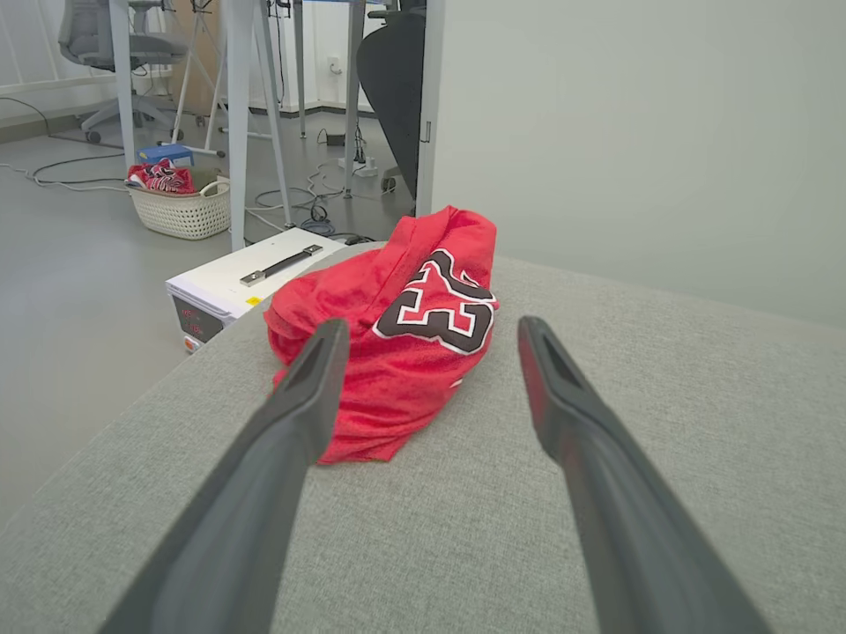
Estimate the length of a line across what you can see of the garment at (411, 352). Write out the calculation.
True size ≈ 12.9 cm
Edge pixels: (357, 255), (443, 408)
Size in the image = √((443 − 357)² + (408 − 255)²) = 176 px
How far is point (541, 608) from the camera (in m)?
0.203
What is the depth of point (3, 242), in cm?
137.3
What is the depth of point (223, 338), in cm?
38.7
